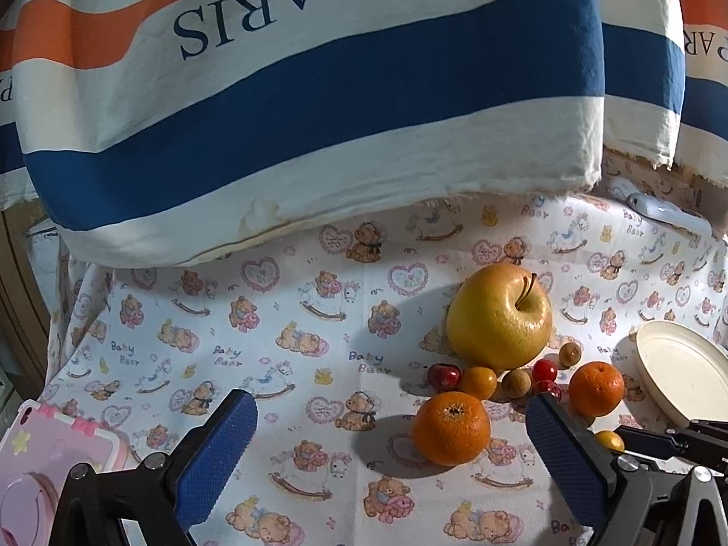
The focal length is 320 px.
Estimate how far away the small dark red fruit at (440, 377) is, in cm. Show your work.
Actual size: about 2.6 cm
Edges: (426, 377), (460, 377)
Size in the image = 460 - 426 = 34 px
Distance from the camera = focal length * actual size / size in the image = 320 * 2.6 / 34 = 24.5 cm
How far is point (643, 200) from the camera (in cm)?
24.8
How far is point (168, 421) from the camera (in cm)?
20.2
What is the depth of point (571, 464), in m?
0.07
